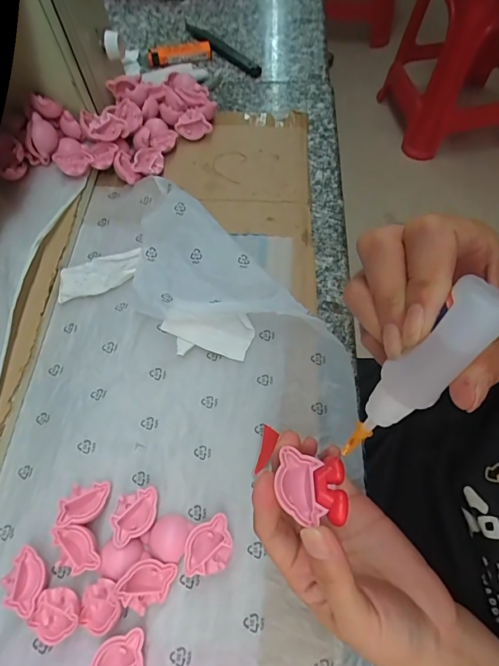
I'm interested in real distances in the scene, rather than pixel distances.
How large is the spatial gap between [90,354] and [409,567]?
25.8cm

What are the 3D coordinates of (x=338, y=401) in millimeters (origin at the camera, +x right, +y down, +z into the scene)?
(67, 51, 312)

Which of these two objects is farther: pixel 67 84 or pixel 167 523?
pixel 67 84

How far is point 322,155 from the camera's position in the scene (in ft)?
1.447

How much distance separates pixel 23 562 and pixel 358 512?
210 mm

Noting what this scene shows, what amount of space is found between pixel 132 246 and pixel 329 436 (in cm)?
23.7

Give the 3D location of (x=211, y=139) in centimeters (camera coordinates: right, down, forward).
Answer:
(-4.1, -20.9, 45.0)

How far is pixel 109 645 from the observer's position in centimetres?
23.8

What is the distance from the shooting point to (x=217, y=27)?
575 mm

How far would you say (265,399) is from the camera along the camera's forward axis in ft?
1.024

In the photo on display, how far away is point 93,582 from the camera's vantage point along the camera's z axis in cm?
25.9

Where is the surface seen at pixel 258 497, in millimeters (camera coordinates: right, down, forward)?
(4, 79, 199)

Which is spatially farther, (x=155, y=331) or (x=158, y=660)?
(x=155, y=331)

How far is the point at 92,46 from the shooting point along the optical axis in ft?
1.361

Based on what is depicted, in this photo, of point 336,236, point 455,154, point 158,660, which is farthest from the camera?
point 455,154

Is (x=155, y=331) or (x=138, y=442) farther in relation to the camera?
(x=155, y=331)

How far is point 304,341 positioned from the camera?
0.328 meters

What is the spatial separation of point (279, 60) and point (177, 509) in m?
0.534

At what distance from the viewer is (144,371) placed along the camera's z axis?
31.8cm

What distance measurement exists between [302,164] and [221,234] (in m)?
0.149

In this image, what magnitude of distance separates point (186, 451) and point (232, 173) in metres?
0.279

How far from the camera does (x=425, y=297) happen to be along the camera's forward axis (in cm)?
14.4

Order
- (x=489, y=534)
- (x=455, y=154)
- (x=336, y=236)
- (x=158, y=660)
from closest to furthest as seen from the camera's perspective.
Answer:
(x=158, y=660) → (x=489, y=534) → (x=336, y=236) → (x=455, y=154)
